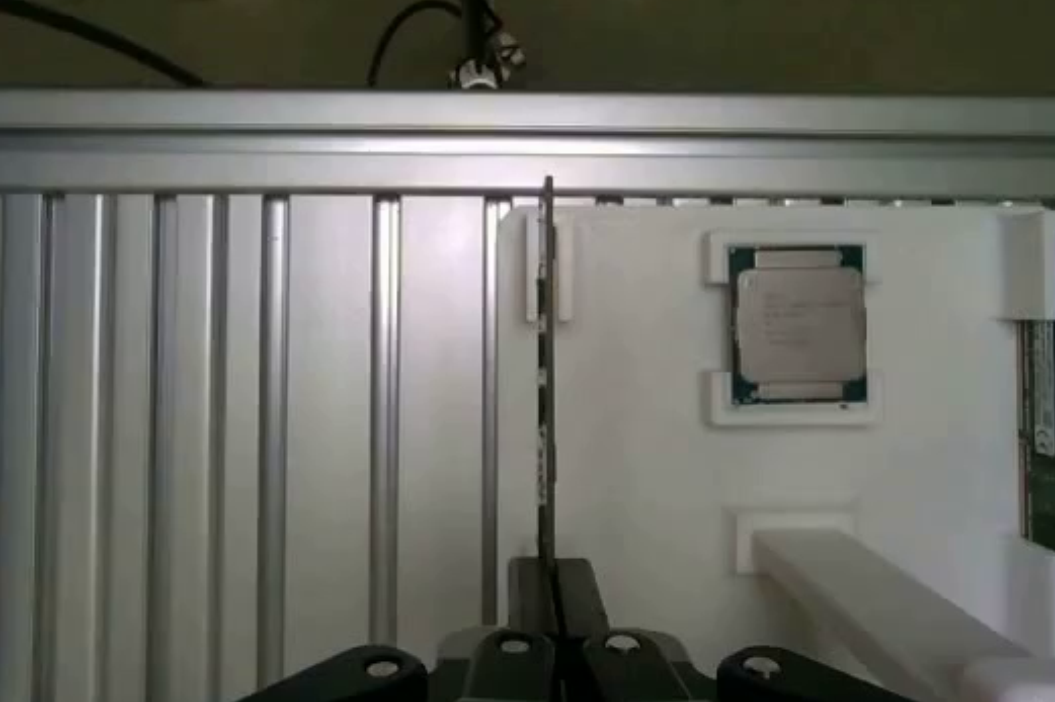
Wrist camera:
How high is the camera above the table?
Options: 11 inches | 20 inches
11 inches
